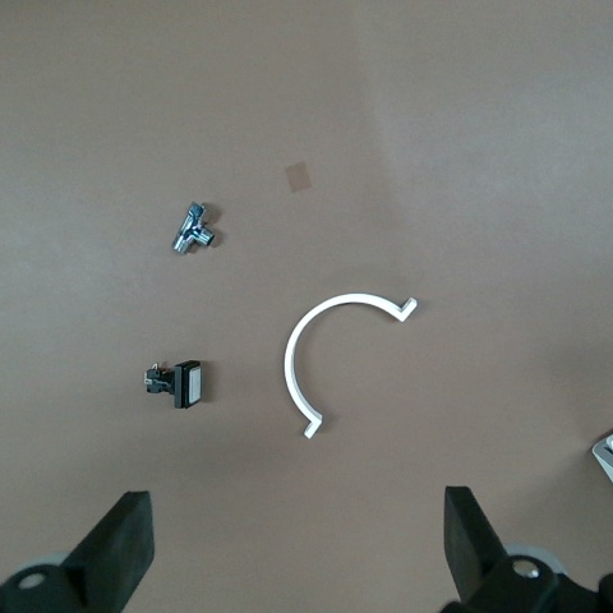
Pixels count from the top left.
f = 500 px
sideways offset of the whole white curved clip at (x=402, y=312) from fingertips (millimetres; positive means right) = +87
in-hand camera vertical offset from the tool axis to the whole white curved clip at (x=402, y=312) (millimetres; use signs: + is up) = +28
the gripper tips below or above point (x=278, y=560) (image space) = above
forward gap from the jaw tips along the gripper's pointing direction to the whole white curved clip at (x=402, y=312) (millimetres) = 387
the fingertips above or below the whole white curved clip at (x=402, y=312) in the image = below
